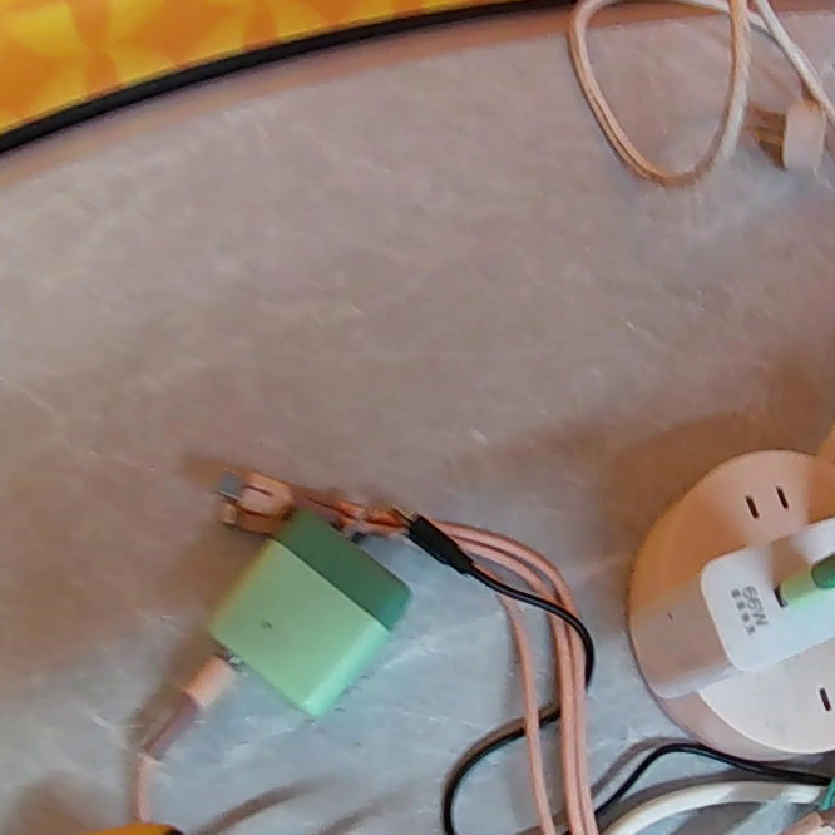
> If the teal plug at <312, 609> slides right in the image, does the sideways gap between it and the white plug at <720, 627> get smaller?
Yes
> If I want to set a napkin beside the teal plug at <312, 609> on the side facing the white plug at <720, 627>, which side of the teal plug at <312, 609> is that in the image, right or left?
Right
